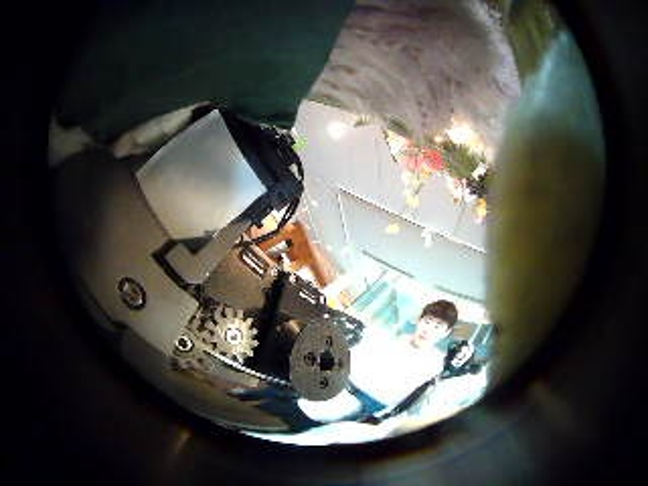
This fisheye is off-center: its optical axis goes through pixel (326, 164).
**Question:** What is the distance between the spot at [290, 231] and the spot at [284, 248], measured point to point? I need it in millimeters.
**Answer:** Around 949mm.

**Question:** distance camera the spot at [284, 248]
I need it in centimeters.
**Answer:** About 714cm from the camera.

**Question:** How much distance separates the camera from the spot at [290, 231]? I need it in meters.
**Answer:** Roughly 7.80m from the viewpoint.

